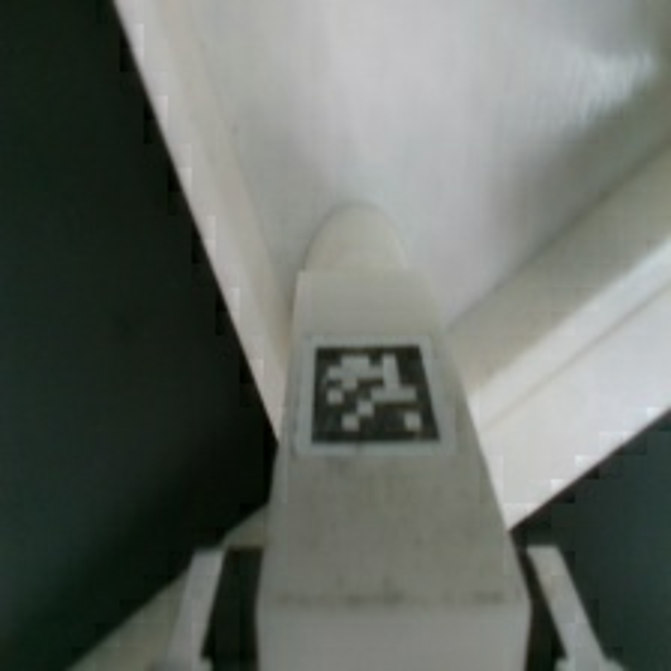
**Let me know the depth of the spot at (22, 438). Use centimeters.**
That's 15.2 cm.

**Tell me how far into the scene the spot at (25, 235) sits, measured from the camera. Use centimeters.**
The spot at (25, 235) sits about 13.7 cm away.

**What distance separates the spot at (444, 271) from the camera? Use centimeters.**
I'd estimate 14.5 cm.

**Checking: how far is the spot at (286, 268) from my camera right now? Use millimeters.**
Approximately 143 mm.

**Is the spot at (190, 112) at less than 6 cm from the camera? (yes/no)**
no

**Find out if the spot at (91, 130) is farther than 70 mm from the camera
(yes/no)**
yes

